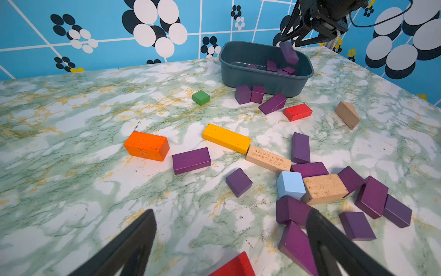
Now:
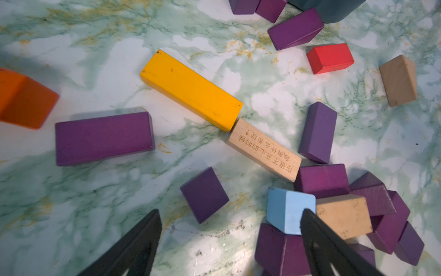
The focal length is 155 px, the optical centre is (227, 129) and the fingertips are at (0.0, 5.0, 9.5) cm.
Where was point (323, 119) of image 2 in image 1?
[299, 140]
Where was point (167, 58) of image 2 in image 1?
[213, 125]
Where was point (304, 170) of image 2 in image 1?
[294, 166]
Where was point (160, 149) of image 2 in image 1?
[213, 165]
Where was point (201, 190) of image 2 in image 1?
[236, 178]
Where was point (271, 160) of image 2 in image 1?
[272, 162]
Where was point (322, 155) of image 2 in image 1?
[304, 158]
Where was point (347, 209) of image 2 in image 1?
[325, 179]
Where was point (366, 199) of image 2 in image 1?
[338, 174]
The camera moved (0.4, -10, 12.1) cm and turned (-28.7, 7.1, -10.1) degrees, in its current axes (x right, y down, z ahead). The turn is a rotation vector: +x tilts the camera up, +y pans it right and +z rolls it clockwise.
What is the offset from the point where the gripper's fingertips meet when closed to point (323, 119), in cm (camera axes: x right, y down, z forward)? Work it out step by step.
Match in image 1: (299, 140)
Lens distortion: small
Corrected for the turn = (299, 140) rotated by (28.7, -7.1, 10.1) degrees = (285, 72)
Shift in y = 72 − 119 = -47 px
Pixels from centre = 72 − 129 = -57 px
Depth = (focal length × move down − pixels from centre × move ahead) / shift = (155 × (-10) − (-57) × 12.1) / (-47) = (-1550 − (-689.7)) / (-47) = -860.3 / (-47) = 18.3 cm
Right of the camera = (x − centre x) × depth / focal length = (323 − 227) × 18.3 / 155 = 11.3 cm
Down from the camera = (y − centre y) × depth / focal length = (119 − 129) × 18.3 / 155 = -1.2 cm
Offset = (right, down, depth) − fingertips = (11.3, -1.2, 18.3) − (0.0, 5.0, 9.5) = (11.3, -6.2, 8.8) cm
Between the fingers? no
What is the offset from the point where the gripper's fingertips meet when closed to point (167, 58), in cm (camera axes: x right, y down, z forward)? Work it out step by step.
Match in image 1: (213, 125)
Lens distortion: small
Corrected for the turn = (213, 125) rotated by (28.7, -7.1, 10.1) degrees = (198, 33)
Shift in x = 198 − 167 = 31 px
Pixels from centre = 198 − 227 = -29 px
Depth = (focal length × move right − pixels from centre × move ahead) / shift = (155 × 0.4 − (-29) × 12.1) / 31 = (62 − (-350.9)) / 31 = 412.9 / 31 = 13.3 cm
Right of the camera ≈ -5.2 cm
Down from the camera ≈ -5.7 cm
Offset = (right, down, depth) − fingertips = (-5.2, -5.7, 13.3) − (0.0, 5.0, 9.5) = (-5.2, -10.7, 3.8) cm
Between the fingers? no
